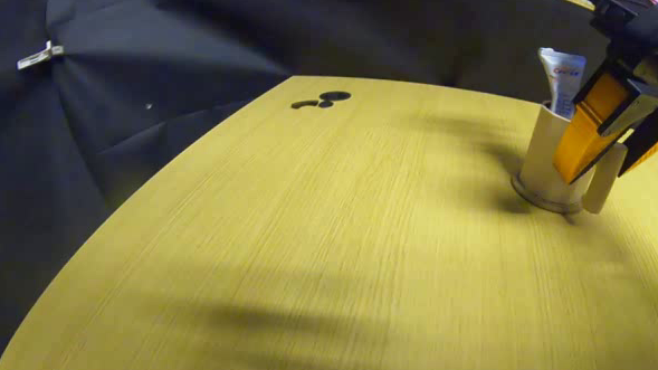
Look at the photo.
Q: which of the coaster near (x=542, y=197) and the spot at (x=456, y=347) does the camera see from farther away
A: The coaster near (x=542, y=197).
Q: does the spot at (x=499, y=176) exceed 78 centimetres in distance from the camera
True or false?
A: False.
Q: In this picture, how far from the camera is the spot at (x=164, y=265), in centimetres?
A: 28 centimetres.
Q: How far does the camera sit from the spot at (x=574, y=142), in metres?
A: 0.25 metres.
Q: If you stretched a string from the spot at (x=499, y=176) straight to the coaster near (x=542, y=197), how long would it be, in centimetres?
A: 7 centimetres.
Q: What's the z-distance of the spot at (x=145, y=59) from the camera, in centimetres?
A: 59 centimetres.
